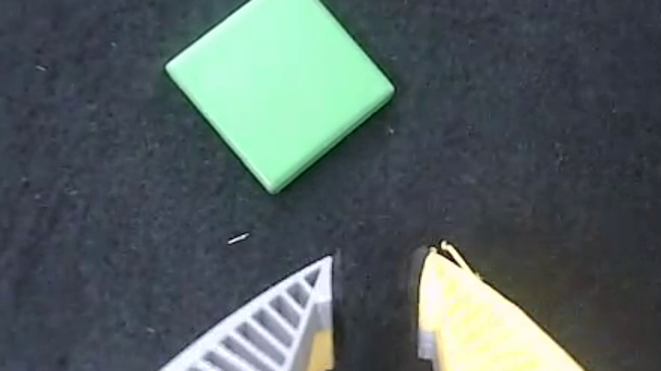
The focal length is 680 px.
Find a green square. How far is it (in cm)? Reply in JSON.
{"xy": [278, 80], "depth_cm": 13.9}
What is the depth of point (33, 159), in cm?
14.1
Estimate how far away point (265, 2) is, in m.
0.14
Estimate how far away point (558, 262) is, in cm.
14.8
